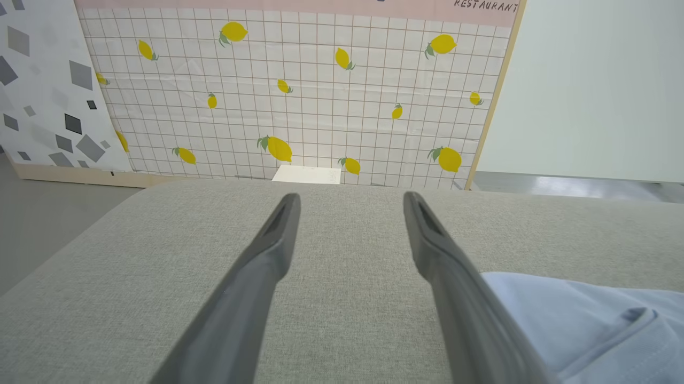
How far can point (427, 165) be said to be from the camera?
2.990 ft

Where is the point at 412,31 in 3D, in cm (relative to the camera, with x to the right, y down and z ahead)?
(20.2, -41.8, 71.4)

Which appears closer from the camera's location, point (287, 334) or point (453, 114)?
point (287, 334)

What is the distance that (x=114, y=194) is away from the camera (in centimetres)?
101.2

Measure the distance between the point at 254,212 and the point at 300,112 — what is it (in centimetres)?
56.8

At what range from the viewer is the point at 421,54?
74.1cm

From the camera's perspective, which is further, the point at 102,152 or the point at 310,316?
the point at 102,152

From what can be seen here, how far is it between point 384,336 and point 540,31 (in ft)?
3.634

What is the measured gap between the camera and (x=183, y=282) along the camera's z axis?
237 millimetres

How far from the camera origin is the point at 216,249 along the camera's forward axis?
0.276 metres

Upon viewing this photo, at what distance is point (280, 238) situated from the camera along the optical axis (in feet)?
0.274

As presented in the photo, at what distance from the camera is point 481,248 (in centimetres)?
28.3

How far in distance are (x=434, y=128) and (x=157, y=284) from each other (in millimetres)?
820

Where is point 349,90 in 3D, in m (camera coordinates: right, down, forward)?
(0.030, -0.281, 0.800)

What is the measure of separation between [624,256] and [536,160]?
0.961 m

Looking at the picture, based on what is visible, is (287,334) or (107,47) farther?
(107,47)

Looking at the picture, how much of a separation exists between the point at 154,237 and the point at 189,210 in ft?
0.183

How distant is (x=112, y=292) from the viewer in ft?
0.741

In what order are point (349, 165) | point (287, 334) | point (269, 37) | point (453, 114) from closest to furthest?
1. point (287, 334)
2. point (269, 37)
3. point (453, 114)
4. point (349, 165)

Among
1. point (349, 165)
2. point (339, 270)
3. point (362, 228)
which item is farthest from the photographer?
point (349, 165)

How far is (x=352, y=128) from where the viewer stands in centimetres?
85.8

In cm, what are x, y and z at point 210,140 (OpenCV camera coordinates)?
(-45.4, -14.5, 90.6)

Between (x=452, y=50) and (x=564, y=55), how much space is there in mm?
493
